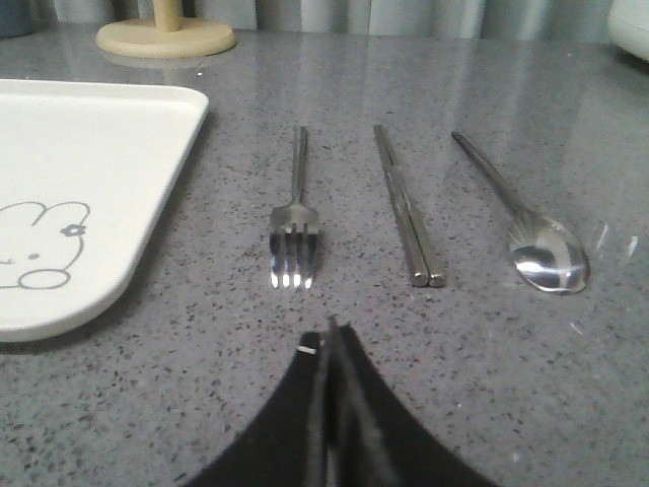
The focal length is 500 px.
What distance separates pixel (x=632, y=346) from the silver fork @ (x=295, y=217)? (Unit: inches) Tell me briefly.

Looks like 6.0 in.

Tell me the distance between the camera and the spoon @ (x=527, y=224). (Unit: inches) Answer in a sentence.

The spoon @ (x=527, y=224) sits about 10.5 in away.

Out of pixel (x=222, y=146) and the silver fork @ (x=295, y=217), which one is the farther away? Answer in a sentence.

Pixel (x=222, y=146) is farther.

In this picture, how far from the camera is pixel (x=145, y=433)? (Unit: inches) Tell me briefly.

6.2 in.

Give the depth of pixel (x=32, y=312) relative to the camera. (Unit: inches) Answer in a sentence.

The depth is 7.8 in.

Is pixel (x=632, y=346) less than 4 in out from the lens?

No.

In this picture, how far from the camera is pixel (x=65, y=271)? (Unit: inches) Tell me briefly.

8.6 in, roughly.

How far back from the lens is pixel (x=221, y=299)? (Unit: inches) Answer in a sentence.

The camera is 8.3 in from pixel (x=221, y=299).

